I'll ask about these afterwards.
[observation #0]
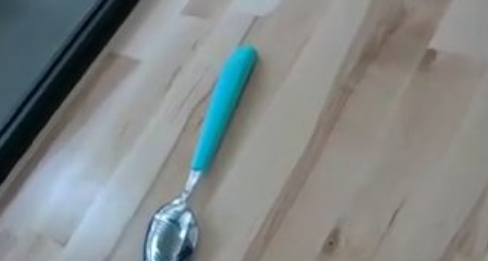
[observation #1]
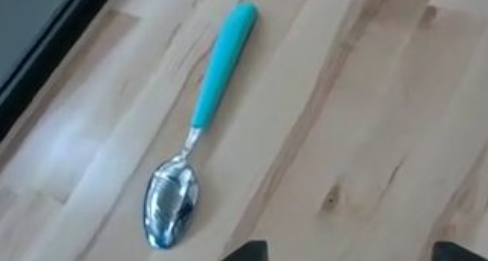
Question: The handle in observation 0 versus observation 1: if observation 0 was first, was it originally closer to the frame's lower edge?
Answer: yes

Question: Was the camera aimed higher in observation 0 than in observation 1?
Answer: yes

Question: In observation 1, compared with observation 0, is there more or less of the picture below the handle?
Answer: more

